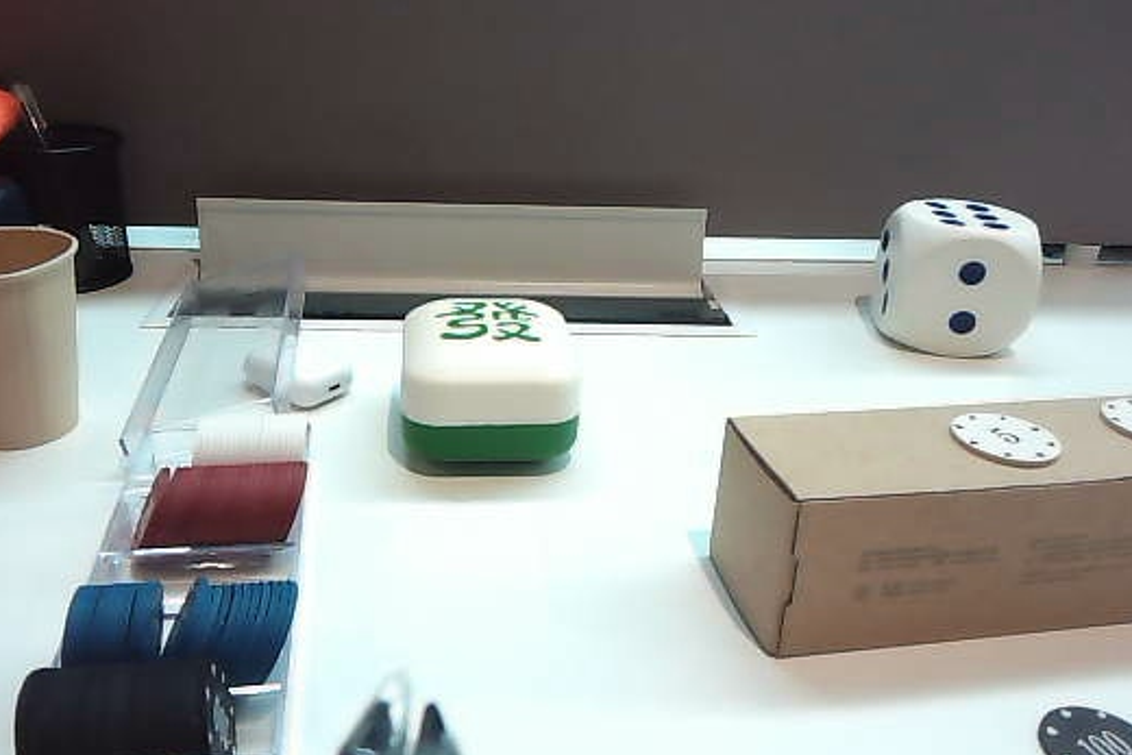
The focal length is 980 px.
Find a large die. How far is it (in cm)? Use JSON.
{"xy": [954, 292], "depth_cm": 60.7}
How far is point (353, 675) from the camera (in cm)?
35.2
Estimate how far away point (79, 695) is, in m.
0.28
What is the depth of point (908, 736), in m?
0.33
